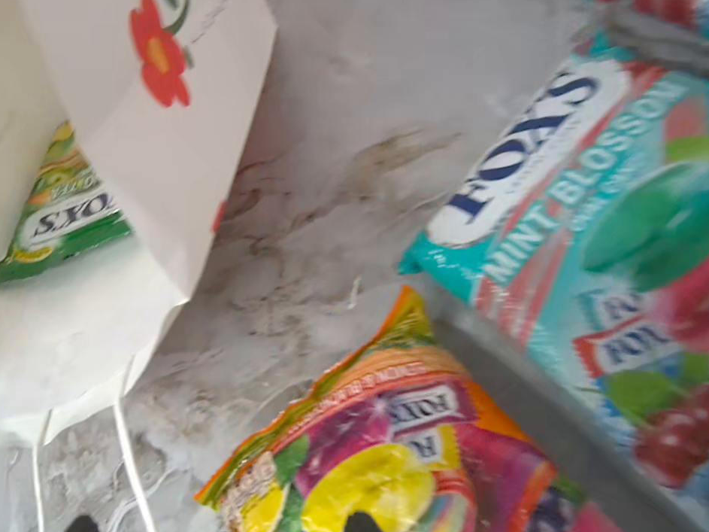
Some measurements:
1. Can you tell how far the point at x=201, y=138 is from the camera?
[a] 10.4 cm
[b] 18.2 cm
b
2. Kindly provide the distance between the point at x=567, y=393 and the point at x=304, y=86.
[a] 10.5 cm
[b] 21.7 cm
b
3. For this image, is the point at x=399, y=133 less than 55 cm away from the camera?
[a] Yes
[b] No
a
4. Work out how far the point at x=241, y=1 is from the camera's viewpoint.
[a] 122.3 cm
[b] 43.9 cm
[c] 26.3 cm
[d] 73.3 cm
c
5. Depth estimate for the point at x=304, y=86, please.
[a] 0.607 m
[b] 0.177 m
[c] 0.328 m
c
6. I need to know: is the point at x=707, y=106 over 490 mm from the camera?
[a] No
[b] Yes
a
